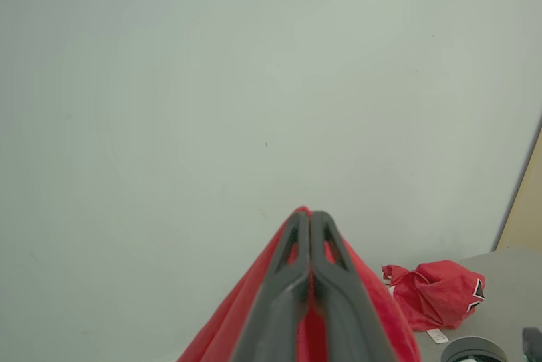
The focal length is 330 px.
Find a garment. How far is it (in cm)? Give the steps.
Location: (434, 292)
Edge pixels: (432, 262), (438, 329)
Span in pixels = sqrt((438 - 432)^2 + (329 - 262)^2) = 67 px
Real span ≈ 11.9 cm
Distance from the camera = focal length * real span / span in pixels = 330 * 11.9 / 67 = 58.6 cm
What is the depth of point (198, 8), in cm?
56.4
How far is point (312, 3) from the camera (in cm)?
67.5
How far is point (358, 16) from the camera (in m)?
0.75
